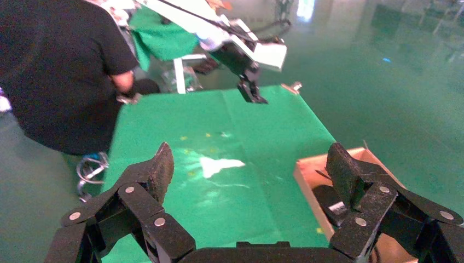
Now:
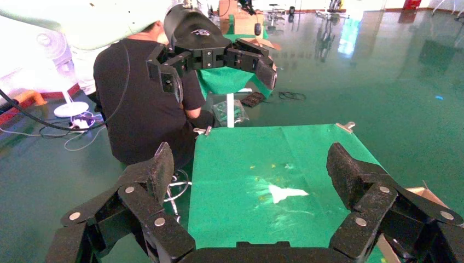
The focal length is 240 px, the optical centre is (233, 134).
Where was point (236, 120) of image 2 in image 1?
[187, 88]
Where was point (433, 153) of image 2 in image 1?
[379, 113]
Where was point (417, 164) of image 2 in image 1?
[365, 125]
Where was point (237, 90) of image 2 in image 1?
[184, 54]
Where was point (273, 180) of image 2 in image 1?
[206, 151]
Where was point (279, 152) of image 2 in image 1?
[216, 119]
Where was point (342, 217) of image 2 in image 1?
[279, 187]
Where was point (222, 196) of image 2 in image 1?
hidden
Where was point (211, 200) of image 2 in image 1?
hidden
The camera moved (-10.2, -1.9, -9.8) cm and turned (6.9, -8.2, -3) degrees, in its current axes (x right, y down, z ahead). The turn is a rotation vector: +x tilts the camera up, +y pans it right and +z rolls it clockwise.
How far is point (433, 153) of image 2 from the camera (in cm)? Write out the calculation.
In image 1: (379, 113)
Lens distortion: small
Without the rotation = (379, 113) rotated by (-6.9, 8.2, 3) degrees = (431, 151)
Disparity in x = 431 - 433 = -2 px, too small to triangulate
Depth ~ 167.9 cm
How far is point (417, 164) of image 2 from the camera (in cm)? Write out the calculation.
In image 1: (365, 125)
Lens distortion: small
Without the rotation = (365, 125) rotated by (-6.9, 8.2, 3) degrees = (414, 163)
Disparity in x = 414 - 417 = -3 px, too small to triangulate
Depth ~ 159.3 cm
